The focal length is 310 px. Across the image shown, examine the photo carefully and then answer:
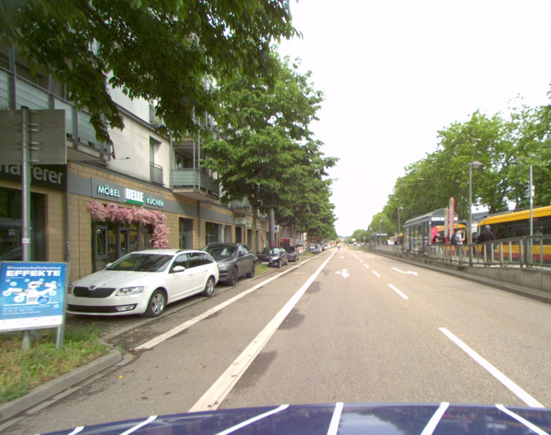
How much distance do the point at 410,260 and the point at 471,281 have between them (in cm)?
1264

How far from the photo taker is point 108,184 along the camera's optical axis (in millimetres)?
13873

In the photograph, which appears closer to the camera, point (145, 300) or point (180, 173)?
point (145, 300)

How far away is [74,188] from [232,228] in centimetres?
1512

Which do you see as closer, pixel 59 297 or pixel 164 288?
pixel 59 297

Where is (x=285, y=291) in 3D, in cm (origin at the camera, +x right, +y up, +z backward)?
(44, -267, -1120)

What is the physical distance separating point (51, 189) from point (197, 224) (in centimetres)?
983

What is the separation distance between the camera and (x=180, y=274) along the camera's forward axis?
8.15m

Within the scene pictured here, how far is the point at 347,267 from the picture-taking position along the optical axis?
20385 mm

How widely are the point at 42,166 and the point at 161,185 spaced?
12788 millimetres

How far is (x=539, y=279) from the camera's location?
680 centimetres

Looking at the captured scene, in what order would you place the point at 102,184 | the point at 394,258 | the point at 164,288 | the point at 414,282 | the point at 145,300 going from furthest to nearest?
the point at 394,258
the point at 102,184
the point at 414,282
the point at 164,288
the point at 145,300

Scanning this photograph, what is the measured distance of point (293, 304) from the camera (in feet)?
28.5

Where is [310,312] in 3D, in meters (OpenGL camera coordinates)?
(0.91, -2.35, -7.49)

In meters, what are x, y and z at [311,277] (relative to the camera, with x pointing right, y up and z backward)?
(1.93, -3.03, -15.47)

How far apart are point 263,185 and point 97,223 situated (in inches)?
271

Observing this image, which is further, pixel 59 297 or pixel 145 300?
pixel 145 300

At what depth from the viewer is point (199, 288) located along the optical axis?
9453mm

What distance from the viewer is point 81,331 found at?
671cm

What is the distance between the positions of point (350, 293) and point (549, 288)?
18.4 feet

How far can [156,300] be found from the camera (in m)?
7.61

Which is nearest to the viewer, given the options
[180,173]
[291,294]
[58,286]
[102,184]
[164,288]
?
[58,286]

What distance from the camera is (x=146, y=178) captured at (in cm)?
1636
